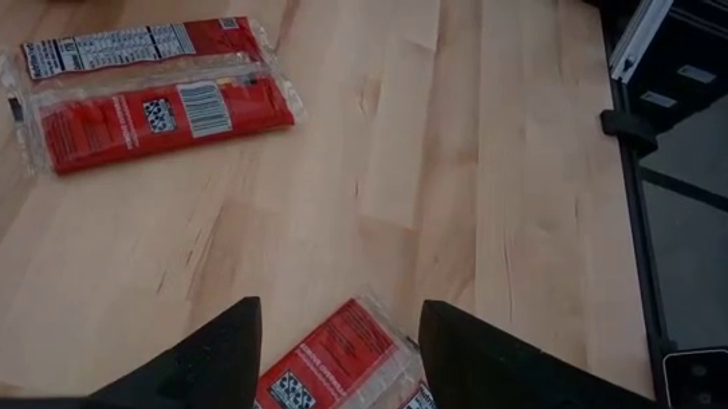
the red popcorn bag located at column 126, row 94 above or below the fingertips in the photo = above
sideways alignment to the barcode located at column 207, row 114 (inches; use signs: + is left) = +3.1
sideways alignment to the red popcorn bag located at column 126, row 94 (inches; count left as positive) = +5.1
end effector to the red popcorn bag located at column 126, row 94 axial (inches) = 8.0
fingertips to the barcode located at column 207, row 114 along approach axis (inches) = 8.2
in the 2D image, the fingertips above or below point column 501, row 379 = above
